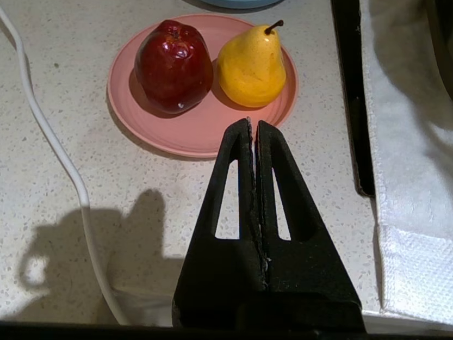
**Starting above the apple, does the gripper need to move left in the image to reach the pear?**
no

**Shove the pear toward the apple: does it go left or right in this picture?**
left

